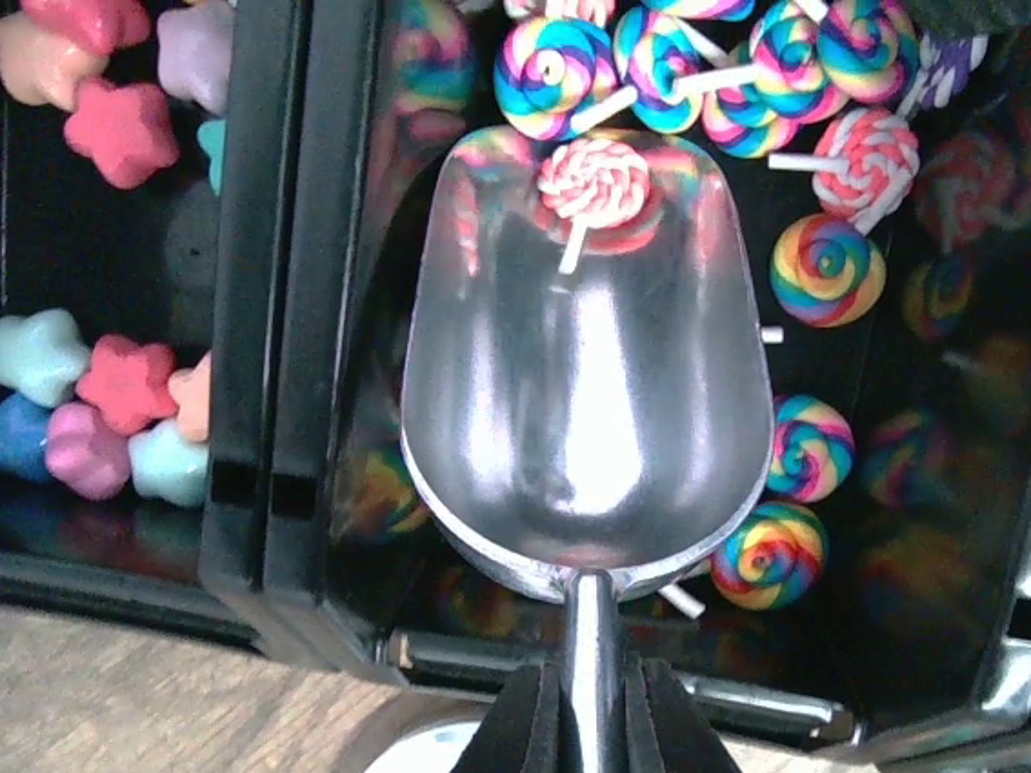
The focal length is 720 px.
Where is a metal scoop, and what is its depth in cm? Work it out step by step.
Position in the image: (588, 428)
Opposite edges: (423, 495), (750, 507)
Size in pixels = sqrt((750 - 423)^2 + (507 - 495)^2) = 327 px
True size ≈ 4.7 cm
Distance = focal length * true size / size in pixels = 720 * 4.7 / 327 = 10.3 cm
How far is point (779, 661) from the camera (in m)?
0.16
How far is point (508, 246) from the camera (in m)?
0.13
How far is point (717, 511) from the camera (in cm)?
10.3
